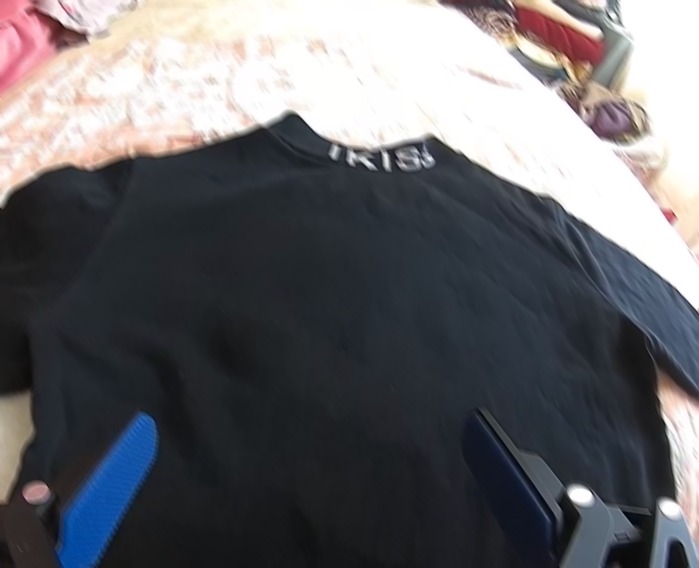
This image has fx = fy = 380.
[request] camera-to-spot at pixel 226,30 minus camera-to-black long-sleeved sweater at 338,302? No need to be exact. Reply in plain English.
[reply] Compared with the black long-sleeved sweater at 338,302, the spot at pixel 226,30 is farther from the lens by 310 millimetres.
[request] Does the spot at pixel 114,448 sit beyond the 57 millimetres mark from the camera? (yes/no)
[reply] yes
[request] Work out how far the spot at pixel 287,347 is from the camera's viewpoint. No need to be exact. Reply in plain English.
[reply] The camera is separated from the spot at pixel 287,347 by 179 millimetres.
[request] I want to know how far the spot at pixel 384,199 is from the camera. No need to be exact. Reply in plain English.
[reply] In camera coordinates, the spot at pixel 384,199 has a depth of 263 millimetres.
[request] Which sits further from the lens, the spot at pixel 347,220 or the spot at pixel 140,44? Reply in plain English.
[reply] When the spot at pixel 140,44 and the spot at pixel 347,220 are compared by camera distance, the farther is the spot at pixel 140,44.
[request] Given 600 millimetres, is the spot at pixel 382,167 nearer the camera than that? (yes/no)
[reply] yes
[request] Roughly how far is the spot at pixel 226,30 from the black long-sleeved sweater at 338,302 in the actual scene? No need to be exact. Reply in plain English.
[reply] From the spot at pixel 226,30 to the black long-sleeved sweater at 338,302 it is 575 millimetres.
